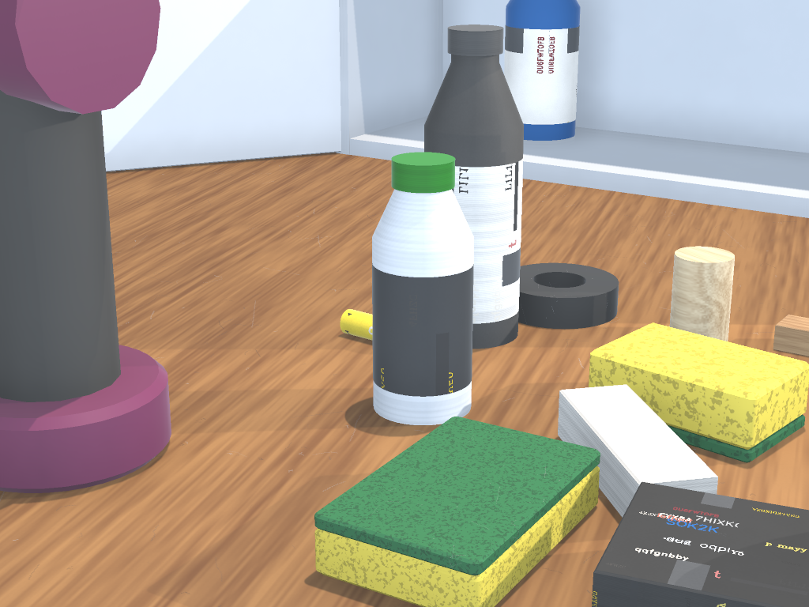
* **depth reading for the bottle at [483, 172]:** 70 cm
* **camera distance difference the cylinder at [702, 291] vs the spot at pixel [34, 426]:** 17 cm
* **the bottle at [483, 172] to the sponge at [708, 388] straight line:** 18 cm
